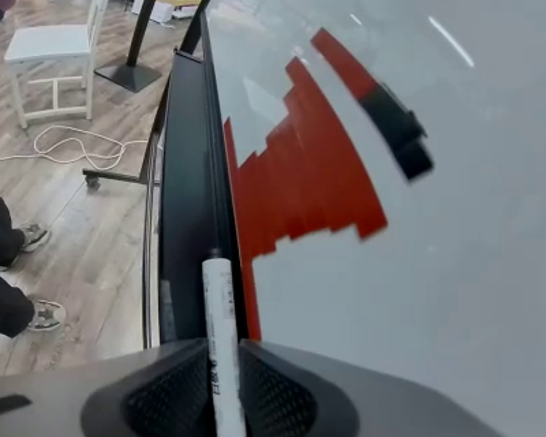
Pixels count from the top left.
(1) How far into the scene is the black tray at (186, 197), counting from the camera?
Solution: ~0.133 m
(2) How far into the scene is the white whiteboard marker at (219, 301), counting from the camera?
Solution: ~0.109 m
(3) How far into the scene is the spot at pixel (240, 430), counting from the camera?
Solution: ~0.085 m
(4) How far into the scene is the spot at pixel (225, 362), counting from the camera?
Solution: ~0.099 m
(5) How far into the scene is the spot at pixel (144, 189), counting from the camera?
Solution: ~0.909 m
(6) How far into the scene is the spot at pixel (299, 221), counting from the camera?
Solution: ~0.096 m
